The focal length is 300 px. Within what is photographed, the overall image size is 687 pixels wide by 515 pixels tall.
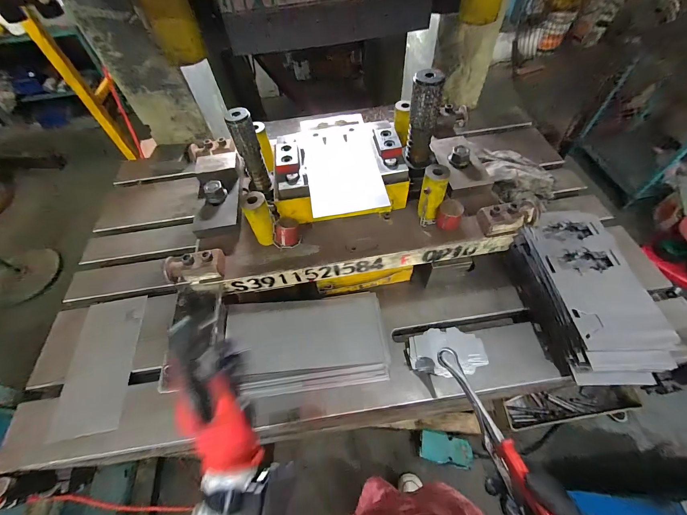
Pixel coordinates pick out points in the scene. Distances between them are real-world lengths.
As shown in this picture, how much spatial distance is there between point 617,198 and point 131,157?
2.973m

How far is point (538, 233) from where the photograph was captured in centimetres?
58.9

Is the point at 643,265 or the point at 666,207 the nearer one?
the point at 643,265

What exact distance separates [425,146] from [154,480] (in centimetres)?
156.7

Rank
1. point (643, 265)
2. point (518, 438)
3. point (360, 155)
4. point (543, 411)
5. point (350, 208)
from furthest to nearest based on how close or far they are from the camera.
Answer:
point (518, 438), point (543, 411), point (643, 265), point (360, 155), point (350, 208)

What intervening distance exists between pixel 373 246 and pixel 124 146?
1027 mm

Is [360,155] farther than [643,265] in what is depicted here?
No

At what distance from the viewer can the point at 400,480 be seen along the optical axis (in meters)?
1.140

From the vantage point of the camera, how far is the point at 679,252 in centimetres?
88.4

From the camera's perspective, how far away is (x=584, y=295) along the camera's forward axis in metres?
0.529

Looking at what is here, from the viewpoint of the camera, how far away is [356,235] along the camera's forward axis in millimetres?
547

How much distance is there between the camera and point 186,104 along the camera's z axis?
0.842m

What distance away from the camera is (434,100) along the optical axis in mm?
461

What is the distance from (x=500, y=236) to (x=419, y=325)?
219 mm

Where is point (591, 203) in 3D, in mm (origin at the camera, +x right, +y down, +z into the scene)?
(602, -131, 728)

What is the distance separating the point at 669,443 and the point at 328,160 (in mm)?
1895

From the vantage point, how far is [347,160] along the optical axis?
53.2 centimetres

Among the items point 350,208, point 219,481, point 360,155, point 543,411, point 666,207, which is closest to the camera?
point 219,481

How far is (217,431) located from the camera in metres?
0.299

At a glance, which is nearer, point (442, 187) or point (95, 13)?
point (442, 187)

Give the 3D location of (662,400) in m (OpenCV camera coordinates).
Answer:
(1.362, 0.610, 1.277)

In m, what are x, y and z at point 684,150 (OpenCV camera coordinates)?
(2.021, -0.636, 1.774)

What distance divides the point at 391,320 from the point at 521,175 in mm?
467
